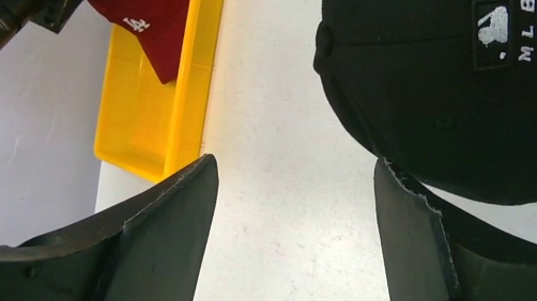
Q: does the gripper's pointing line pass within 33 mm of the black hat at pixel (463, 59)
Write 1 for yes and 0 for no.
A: 0
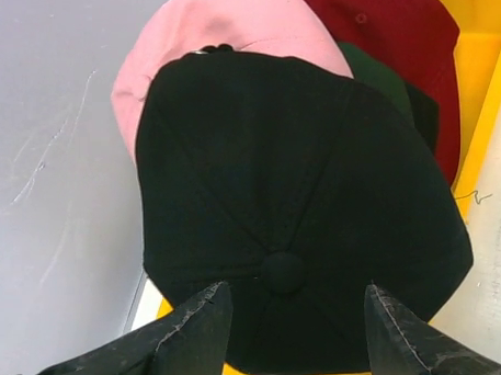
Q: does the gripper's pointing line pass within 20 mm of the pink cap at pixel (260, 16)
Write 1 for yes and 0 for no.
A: 0
